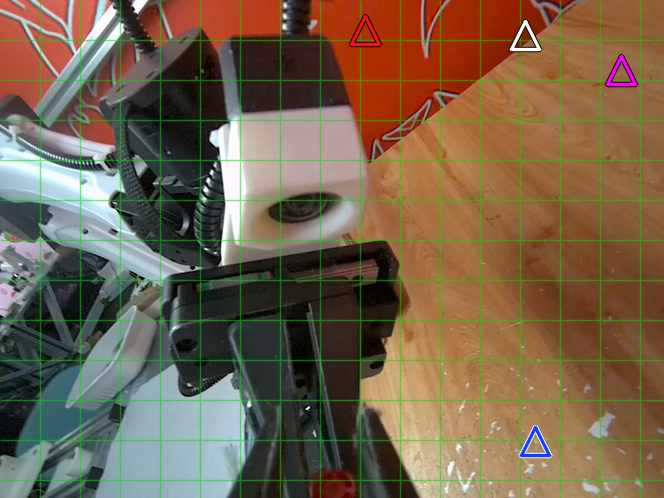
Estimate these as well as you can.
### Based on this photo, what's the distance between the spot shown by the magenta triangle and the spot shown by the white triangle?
23.5 cm or so.

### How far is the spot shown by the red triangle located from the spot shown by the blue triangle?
I get 56.2 cm.

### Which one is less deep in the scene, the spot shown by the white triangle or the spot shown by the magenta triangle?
The spot shown by the magenta triangle, it seems.

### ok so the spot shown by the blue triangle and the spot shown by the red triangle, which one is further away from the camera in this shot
The spot shown by the red triangle is farther.

